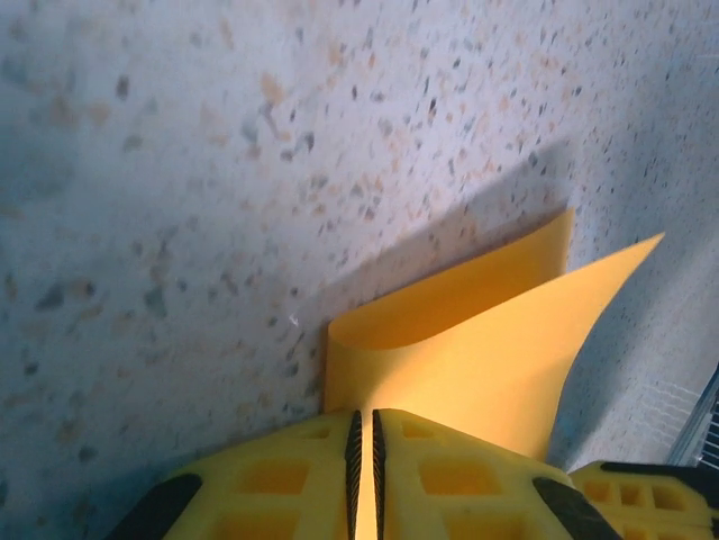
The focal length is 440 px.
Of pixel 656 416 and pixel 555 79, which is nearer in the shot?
pixel 555 79

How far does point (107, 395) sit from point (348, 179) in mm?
50

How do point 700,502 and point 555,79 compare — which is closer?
point 555,79

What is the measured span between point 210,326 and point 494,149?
7.7 cm

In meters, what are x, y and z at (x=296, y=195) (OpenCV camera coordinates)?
(-0.010, -0.012, 0.071)

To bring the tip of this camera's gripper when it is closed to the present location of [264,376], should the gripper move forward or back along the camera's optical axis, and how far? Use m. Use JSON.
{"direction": "back", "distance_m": 0.017}

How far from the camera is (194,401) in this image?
68 millimetres

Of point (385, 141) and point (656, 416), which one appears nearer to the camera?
point (385, 141)

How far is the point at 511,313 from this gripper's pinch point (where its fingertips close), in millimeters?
57

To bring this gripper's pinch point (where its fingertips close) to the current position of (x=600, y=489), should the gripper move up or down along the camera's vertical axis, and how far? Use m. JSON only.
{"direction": "down", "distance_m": 0.055}

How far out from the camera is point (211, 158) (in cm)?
6.0

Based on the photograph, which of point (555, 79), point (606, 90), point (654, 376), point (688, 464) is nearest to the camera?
point (555, 79)

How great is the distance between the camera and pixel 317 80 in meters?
0.07

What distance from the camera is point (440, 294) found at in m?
0.10

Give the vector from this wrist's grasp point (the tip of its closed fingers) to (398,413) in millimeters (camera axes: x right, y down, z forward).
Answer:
(6, -6, -8)

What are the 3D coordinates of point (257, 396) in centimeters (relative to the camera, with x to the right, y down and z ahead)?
(-1.8, 2.2, 7.6)

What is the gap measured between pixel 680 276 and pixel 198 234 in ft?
1.02

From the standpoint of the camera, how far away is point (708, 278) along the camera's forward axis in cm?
34.5

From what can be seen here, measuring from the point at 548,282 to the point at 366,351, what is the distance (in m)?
0.07

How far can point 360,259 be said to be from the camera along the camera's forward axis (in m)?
0.08

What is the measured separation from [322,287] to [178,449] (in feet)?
0.12

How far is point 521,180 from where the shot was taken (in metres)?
0.12

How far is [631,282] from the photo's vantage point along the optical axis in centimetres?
20.7

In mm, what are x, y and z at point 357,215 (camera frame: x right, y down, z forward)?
(0, -10, 81)

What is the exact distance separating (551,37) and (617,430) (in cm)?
24.3

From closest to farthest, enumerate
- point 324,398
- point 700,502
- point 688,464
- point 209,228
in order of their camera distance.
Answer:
1. point 209,228
2. point 324,398
3. point 700,502
4. point 688,464

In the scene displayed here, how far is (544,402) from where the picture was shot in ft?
0.54
